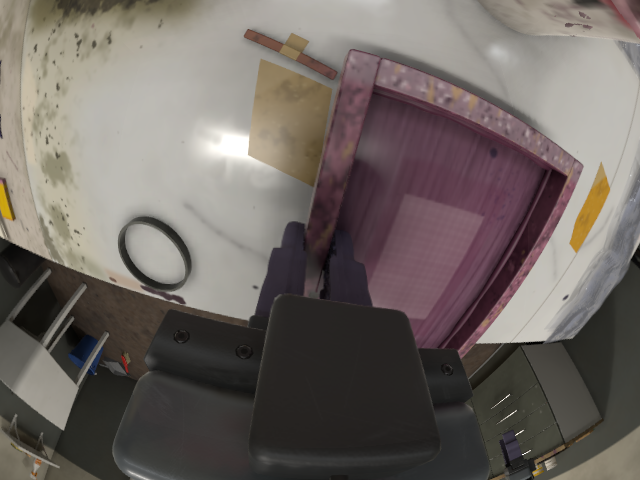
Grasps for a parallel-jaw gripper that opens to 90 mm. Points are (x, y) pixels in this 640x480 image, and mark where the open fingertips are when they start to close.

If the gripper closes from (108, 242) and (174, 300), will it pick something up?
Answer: No

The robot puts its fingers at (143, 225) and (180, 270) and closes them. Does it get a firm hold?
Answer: No

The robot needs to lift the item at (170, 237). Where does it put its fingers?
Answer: [[119, 220], [190, 286]]

